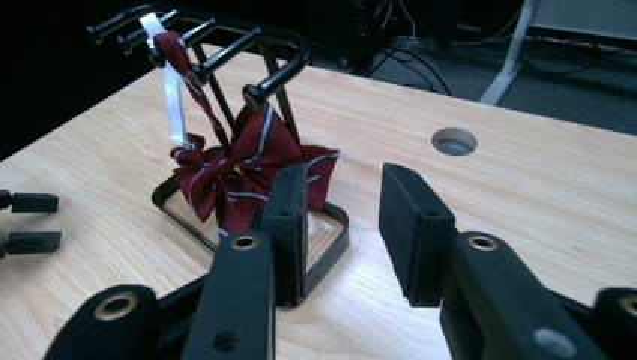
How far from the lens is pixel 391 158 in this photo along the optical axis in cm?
37.1

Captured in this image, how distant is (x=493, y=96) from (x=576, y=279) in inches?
52.14

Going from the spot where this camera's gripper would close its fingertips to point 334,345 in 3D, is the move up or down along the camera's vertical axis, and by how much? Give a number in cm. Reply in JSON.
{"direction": "down", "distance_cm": 11.9}

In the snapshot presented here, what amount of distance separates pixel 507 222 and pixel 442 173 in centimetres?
7.9

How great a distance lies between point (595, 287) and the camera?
0.249 m

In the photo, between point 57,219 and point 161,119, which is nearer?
point 57,219

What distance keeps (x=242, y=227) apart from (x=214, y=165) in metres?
0.066

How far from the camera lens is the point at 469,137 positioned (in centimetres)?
38.4

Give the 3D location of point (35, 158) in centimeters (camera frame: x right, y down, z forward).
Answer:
(-40.9, -3.1, 46.9)

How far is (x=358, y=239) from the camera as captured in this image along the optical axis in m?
0.306

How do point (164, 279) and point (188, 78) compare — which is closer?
point (188, 78)

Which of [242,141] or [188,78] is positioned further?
[242,141]

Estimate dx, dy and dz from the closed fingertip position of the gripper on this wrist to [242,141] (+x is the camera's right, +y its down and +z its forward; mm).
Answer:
(-68, -36, 145)

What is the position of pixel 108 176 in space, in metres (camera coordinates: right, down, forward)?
(-0.271, -0.004, 0.420)

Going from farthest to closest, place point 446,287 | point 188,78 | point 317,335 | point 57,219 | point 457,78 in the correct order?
point 457,78
point 57,219
point 317,335
point 188,78
point 446,287

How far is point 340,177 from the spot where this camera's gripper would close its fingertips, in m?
0.250

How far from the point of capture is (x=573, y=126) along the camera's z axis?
0.367m

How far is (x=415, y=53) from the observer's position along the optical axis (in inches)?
69.60

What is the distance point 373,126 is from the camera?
414 mm

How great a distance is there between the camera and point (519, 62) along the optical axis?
1.529m

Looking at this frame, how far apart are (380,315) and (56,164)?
47.7cm

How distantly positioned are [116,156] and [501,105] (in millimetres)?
1448

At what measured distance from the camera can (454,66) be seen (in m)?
1.635

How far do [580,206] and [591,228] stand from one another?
0.025 m

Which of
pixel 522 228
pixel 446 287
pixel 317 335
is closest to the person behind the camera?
pixel 446 287

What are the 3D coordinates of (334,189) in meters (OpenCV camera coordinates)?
(0.018, 0.011, 0.352)

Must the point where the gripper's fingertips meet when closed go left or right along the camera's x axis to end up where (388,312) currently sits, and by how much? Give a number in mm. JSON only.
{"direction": "right", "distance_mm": 47}
